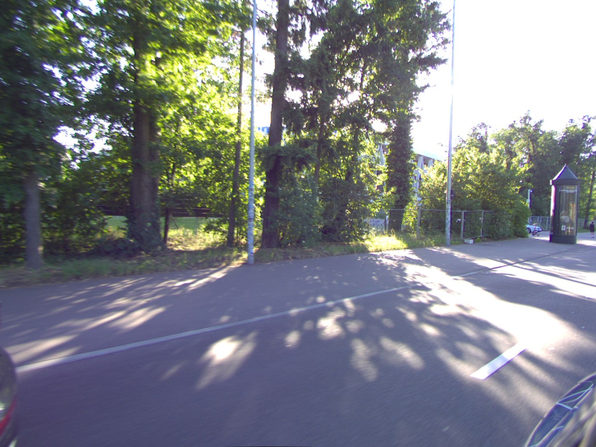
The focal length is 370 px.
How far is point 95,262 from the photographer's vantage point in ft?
30.0

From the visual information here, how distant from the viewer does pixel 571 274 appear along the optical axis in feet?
36.9

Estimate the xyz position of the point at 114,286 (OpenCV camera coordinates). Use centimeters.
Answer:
(-400, 131, 779)

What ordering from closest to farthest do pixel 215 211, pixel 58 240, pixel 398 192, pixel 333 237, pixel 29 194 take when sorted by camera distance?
pixel 29 194, pixel 58 240, pixel 215 211, pixel 333 237, pixel 398 192

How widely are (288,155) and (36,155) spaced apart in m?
7.73

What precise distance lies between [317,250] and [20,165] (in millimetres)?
10216

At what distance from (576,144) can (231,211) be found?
70.6 metres

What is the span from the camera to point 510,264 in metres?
13.5

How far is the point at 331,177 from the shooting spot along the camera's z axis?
744 inches

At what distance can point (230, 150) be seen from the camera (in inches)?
602

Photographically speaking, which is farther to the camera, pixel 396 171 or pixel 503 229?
pixel 503 229

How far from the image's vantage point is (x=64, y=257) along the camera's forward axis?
412 inches

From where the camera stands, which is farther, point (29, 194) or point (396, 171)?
point (396, 171)

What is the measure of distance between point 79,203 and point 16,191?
421 cm

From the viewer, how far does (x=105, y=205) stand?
13.8 metres

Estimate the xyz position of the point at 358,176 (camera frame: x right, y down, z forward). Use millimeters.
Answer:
(2911, -2205, 18114)

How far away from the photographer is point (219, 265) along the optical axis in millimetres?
11163

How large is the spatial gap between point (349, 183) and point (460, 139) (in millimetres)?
63606

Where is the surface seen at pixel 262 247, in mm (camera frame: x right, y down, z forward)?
(-1421, 883, 14389)

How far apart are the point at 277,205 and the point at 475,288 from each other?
7.93 m

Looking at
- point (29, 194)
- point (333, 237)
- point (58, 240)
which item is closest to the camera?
point (29, 194)

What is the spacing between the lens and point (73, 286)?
25.2 ft
